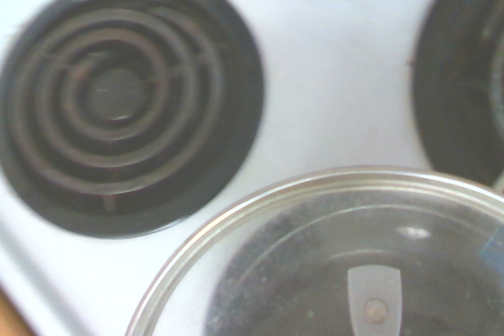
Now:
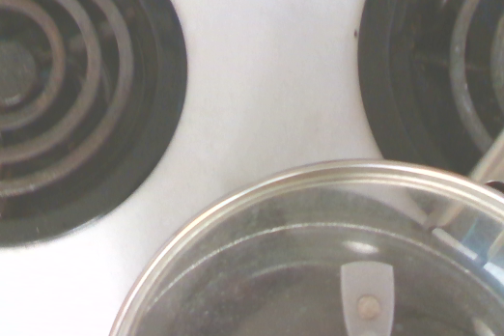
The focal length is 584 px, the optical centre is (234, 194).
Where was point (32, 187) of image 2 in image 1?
[137, 188]
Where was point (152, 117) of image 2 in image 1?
[236, 131]
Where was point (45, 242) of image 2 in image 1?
[146, 235]
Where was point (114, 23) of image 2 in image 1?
[206, 54]
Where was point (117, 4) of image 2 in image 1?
[208, 39]
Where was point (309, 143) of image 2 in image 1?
[369, 154]
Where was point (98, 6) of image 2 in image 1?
[193, 40]
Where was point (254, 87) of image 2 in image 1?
[322, 107]
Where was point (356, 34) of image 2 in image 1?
[411, 63]
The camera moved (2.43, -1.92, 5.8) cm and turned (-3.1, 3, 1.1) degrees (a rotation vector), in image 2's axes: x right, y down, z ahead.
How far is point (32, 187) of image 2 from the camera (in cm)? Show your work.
Match in image 1: (137, 188)
Lens distortion: small
With the camera's turn undone = (137, 188) rotated by (3.1, -3, -1.1) degrees = (105, 158)
Parallax in x = 105 - 32 = 73 px
Pixels from centre = 105 - 234 = -129 px
Depth = (focal length · move right - pixels from centre · move ahead) / parallax = (584 · 2.43 - (-129) · 5.8) / 73 = (1419.12 - (-748.2)) / 73 = 2167.32 / 73 = 29.7 cm
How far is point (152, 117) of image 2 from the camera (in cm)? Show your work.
Match in image 1: (236, 131)
Lens distortion: small
With the camera's turn undone = (236, 131) rotated by (3.1, -3, -1.1) degrees = (204, 99)
Parallax in x = 204 - 152 = 52 px
Pixels from centre = 204 - 234 = -30 px
Depth = (focal length · move right - pixels from centre · move ahead) / parallax = (584 · 2.43 - (-30) · 5.8) / 52 = (1419.12 - (-174)) / 52 = 1593.12 / 52 = 30.6 cm
